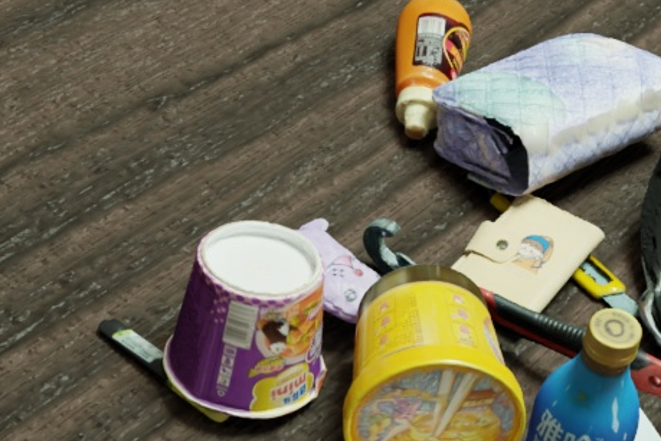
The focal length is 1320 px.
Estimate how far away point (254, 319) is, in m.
0.849
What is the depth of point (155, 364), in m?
0.910
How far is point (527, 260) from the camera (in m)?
1.016
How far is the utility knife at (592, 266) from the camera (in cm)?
106.0
